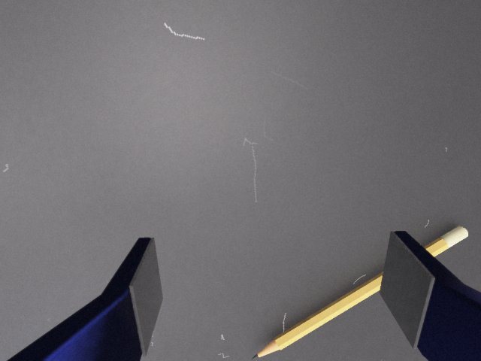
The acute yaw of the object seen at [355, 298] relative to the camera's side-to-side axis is 27°.
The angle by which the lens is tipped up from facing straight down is 27°.
